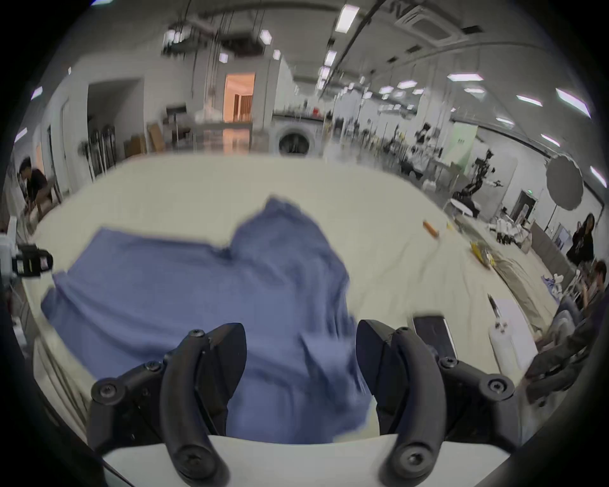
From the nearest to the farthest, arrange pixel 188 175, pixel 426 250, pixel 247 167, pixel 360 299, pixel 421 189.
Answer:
pixel 360 299 < pixel 426 250 < pixel 188 175 < pixel 247 167 < pixel 421 189

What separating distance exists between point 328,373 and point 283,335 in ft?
0.254

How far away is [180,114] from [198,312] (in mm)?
6698

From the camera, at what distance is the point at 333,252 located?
344 mm

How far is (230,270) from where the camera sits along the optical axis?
11.46 inches

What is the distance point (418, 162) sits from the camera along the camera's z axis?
154.22 inches

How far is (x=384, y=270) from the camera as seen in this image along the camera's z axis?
1.102 ft

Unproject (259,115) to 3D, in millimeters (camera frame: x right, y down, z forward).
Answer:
(-1647, -4683, 5381)

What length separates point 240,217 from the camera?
41.1 cm

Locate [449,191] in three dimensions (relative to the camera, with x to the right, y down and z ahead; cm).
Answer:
(414.0, -150.0, 393.6)

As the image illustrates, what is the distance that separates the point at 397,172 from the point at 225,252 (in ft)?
17.066

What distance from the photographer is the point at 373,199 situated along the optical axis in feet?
2.030

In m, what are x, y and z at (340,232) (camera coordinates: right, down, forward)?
(0.084, -0.026, 0.414)

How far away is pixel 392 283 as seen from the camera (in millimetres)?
310

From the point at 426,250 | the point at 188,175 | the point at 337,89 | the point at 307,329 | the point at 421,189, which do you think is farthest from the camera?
the point at 337,89

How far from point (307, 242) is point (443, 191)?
209.79 inches

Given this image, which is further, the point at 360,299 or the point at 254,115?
the point at 254,115

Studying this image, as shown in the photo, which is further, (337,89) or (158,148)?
(337,89)

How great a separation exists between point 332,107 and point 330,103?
0.572 ft

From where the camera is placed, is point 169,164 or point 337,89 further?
point 337,89

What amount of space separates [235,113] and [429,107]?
7172 millimetres

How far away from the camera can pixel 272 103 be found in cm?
510.3

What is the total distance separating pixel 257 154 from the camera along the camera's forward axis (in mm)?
931
